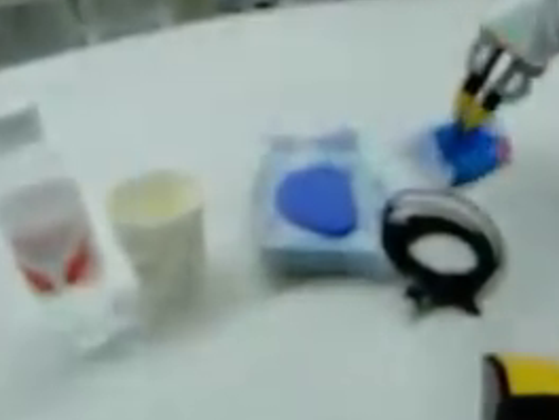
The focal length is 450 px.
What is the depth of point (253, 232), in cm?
37.5
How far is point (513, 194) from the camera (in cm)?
40.7
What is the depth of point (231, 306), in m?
0.327
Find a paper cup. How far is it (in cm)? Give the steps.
Location: (157, 204)
Edge pixels: (145, 174), (188, 303)
Span in pixels = sqrt((188 - 145)**2 + (303 - 174)**2) = 136 px
Physical span ~ 10.3 cm
Distance from the camera = focal length * physical span / span in pixels = 450 * 10.3 / 136 = 34.1 cm
